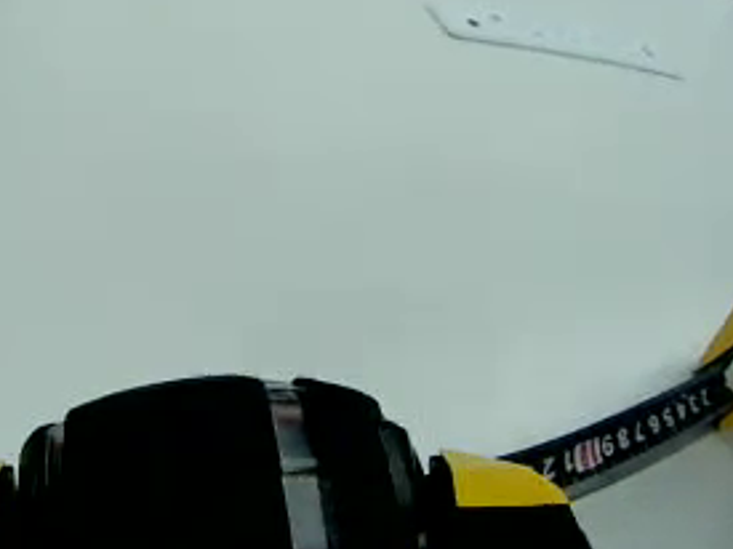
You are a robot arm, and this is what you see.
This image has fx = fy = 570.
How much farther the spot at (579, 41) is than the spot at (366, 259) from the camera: 23 centimetres.
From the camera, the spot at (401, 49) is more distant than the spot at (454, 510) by 26 centimetres.
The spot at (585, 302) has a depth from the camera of 26 centimetres.
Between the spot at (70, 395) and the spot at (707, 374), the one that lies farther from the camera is the spot at (707, 374).
